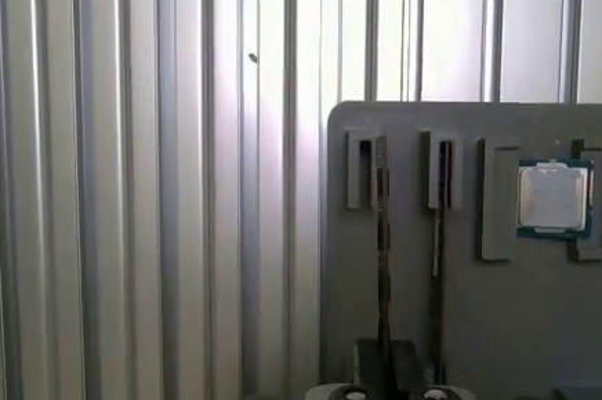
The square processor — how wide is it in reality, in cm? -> 3.3 cm or so.
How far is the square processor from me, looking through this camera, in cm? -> Its depth is about 25.7 cm.
